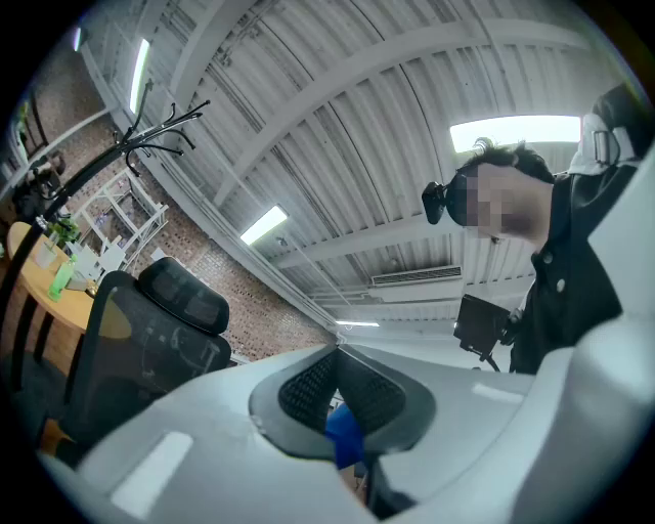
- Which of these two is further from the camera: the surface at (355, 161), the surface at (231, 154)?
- the surface at (231, 154)
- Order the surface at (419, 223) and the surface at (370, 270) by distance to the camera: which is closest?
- the surface at (419, 223)
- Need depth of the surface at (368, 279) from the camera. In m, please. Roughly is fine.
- about 3.0 m
